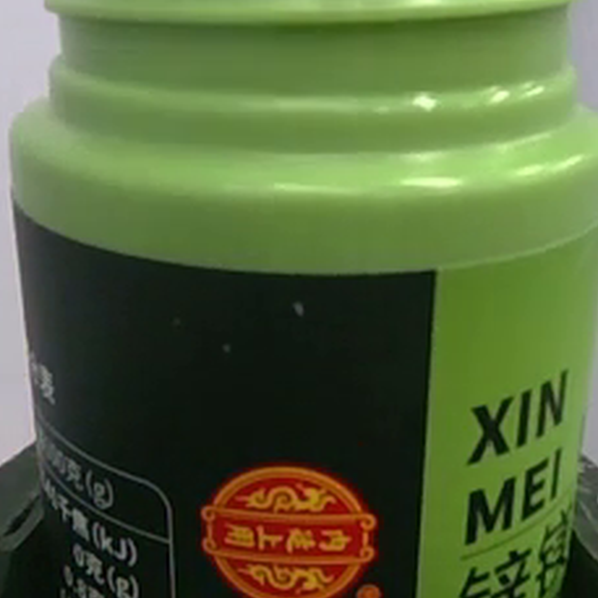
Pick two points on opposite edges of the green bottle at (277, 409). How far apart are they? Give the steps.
True size ≈ 4.5 cm
Edge pixels: (37, 409), (583, 409)
Size in pixels = 583 − 37 = 546 px
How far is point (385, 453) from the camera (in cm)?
7.3
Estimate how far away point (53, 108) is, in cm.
7.8
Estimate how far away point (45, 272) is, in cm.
7.8
